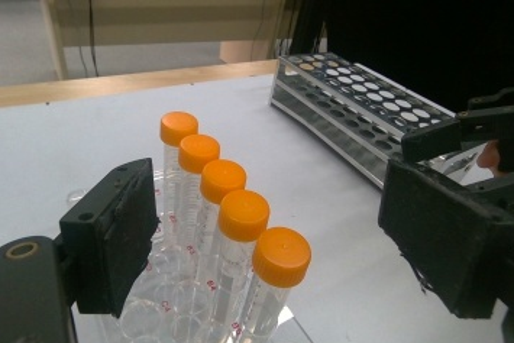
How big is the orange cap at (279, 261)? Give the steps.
Real size ≈ 2.2 cm
Endpoints: (271, 284), (291, 230)
Apparent size = sqrt((291 - 271)^2 + (284 - 230)^2) = 58 px
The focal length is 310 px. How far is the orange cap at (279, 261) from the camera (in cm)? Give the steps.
Depth = focal length * real size / apparent size = 310 * 2.2 / 58 = 11.8 cm
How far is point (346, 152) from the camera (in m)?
0.363
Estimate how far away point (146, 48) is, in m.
2.386
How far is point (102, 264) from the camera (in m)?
0.067
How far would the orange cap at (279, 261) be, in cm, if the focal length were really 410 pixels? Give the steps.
Depth = focal length * real size / apparent size = 410 * 2.2 / 58 = 15.6 cm
